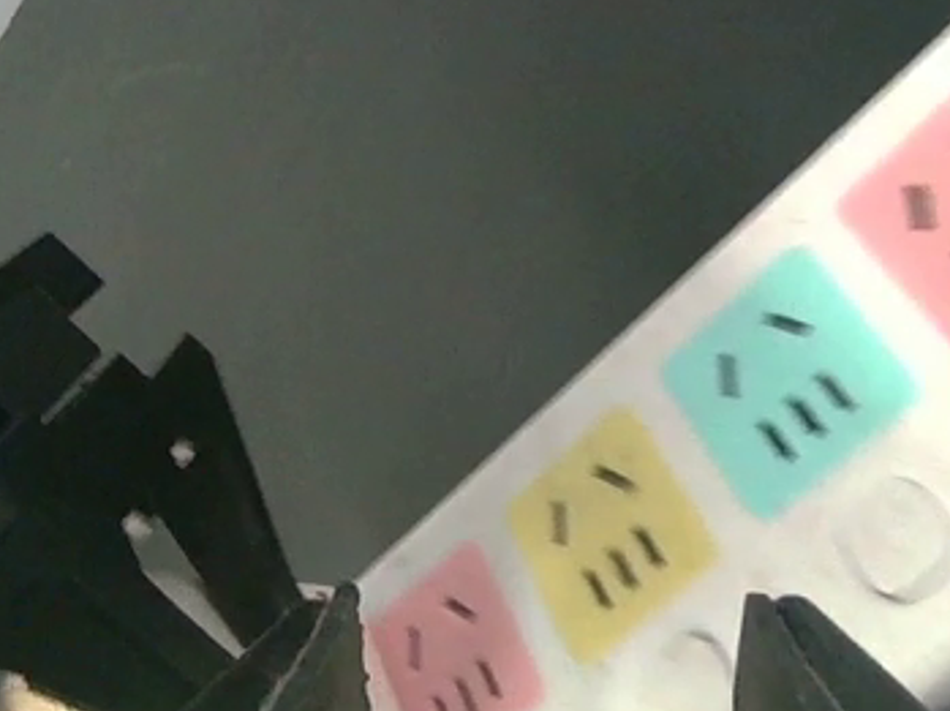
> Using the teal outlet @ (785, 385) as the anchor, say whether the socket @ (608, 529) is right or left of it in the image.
Left
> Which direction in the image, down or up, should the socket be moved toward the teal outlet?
Up
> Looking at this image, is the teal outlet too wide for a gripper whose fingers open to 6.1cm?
No
